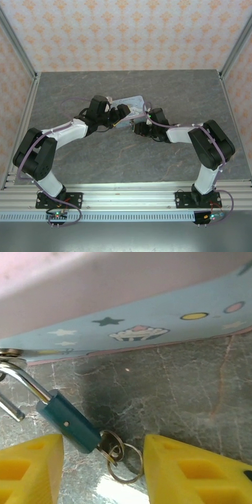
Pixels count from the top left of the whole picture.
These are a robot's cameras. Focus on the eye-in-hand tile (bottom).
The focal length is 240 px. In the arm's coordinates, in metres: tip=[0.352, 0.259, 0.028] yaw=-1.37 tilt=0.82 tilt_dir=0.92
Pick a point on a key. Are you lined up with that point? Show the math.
Key: pixel (105, 443)
Going straight down, the gripper lands at: (118, 440)
Error right in the picture ≈ -0.006 m
Error up in the picture ≈ -0.002 m
Picture right, in the arm's axes = (cos(yaw), sin(yaw)) = (cos(-1.37), sin(-1.37)) = (0.199, -0.980)
Picture up, in the arm's axes = (-sin(yaw), cos(yaw)) = (0.980, 0.199)
Move = error right × picture right + error up × picture up = -0.006 × (0.199, -0.980) + (-0.002) × (0.980, 0.199) = (-0.003, 0.005) m
Target = tip + move = (0.352, 0.259) + (-0.003, 0.005) = (0.349, 0.264) m
Distance to move = √((-0.003)² + 0.005²) = 0.006 m
Lined up (within 0.02 m)? 0.006 < 0.02, so yes
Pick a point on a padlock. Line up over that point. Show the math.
Padlock: pixel (67, 421)
Going straight down, the gripper lands at: (118, 440)
Error right in the picture ≈ -0.013 m
Error up in the picture ≈ 0.009 m
Picture right, in the arm's axes = (cos(yaw), sin(yaw)) = (cos(-1.37), sin(-1.37)) = (0.199, -0.980)
Picture up, in the arm's axes = (-sin(yaw), cos(yaw)) = (0.980, 0.199)
Move = error right × picture right + error up × picture up = -0.013 × (0.199, -0.980) + 0.009 × (0.980, 0.199) = (0.006, 0.015) m
Target = tip + move = (0.352, 0.259) + (0.006, 0.015) = (0.358, 0.274) m
Distance to move = √(0.006² + 0.015²) = 0.016 m
Already lined up (within 0.02 m)? 0.016 < 0.02, so yes
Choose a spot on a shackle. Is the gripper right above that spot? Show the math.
Shackle: pixel (12, 387)
Going straight down, the gripper lands at: (118, 440)
Error right in the picture ≈ -0.075 m
Error up in the picture ≈ 0.022 m
Picture right, in the arm's axes = (cos(yaw), sin(yaw)) = (cos(-1.37), sin(-1.37)) = (0.199, -0.980)
Picture up, in the arm's axes = (-sin(yaw), cos(yaw)) = (0.980, 0.199)
Move = error right × picture right + error up × picture up = -0.075 × (0.199, -0.980) + 0.022 × (0.980, 0.199) = (0.007, 0.078) m
Target = tip + move = (0.352, 0.259) + (0.007, 0.078) = (0.359, 0.337) m
Distance to move = √(0.007² + 0.078²) = 0.078 m
Lined up (within 0.02 m)? 0.078 ≥ 0.02, so no
